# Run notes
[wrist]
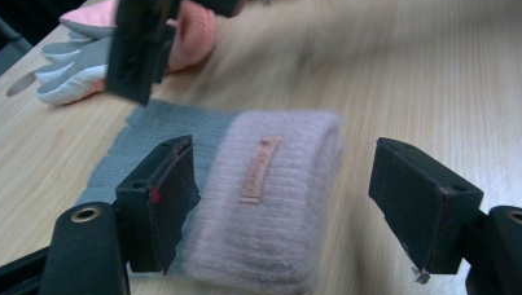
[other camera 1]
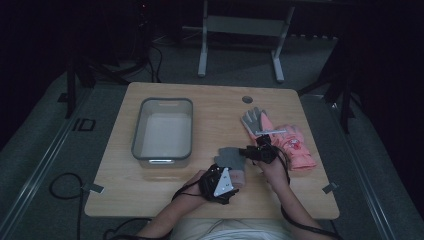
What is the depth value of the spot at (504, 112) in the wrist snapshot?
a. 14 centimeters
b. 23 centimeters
a. 14 centimeters
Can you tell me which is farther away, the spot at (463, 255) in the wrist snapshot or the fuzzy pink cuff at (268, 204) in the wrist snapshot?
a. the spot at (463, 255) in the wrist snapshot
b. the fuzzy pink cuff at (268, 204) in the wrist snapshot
b. the fuzzy pink cuff at (268, 204) in the wrist snapshot
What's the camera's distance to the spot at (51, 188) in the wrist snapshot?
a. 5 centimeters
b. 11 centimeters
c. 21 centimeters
c. 21 centimeters
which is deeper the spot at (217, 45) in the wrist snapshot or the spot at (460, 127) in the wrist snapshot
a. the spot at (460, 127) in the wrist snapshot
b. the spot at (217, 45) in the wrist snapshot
b. the spot at (217, 45) in the wrist snapshot
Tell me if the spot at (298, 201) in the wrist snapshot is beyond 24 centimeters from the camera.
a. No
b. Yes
a. No
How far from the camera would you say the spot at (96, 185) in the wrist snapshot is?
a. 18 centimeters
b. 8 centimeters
a. 18 centimeters
